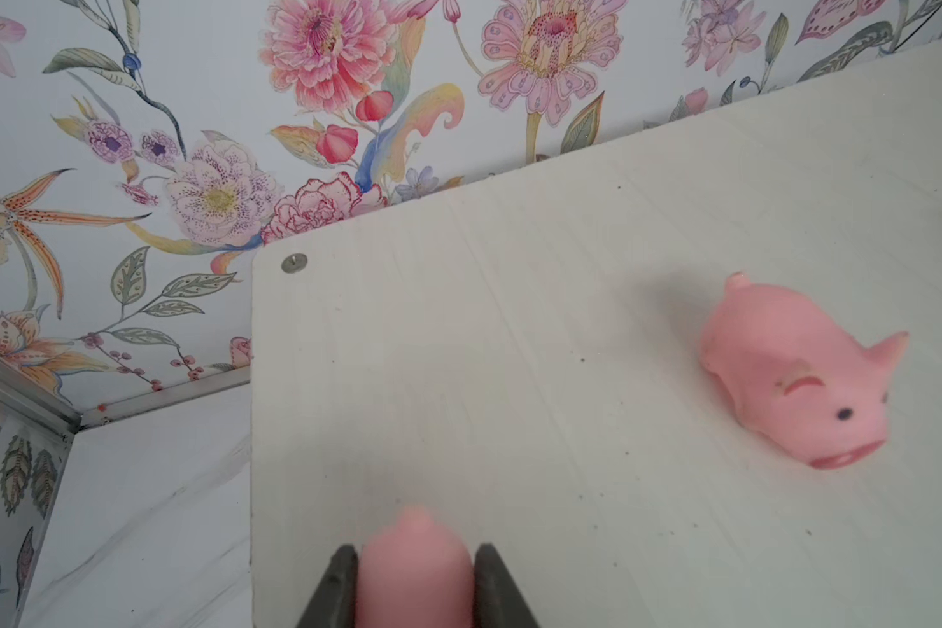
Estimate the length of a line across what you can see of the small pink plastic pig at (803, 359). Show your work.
True size: about 3.4 cm
Opposite edges: (774, 441), (822, 311)
Size in pixels = sqrt((822 - 774)^2 + (441 - 311)^2) = 139 px
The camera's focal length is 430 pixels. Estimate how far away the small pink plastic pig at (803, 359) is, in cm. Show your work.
Depth = focal length * true size / size in pixels = 430 * 3.4 / 139 = 10.5 cm
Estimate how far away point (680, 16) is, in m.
0.436
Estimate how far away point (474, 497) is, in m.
0.123
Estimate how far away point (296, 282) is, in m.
0.187
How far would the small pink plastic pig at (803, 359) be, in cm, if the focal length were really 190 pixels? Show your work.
Depth = focal length * true size / size in pixels = 190 * 3.4 / 139 = 4.6 cm
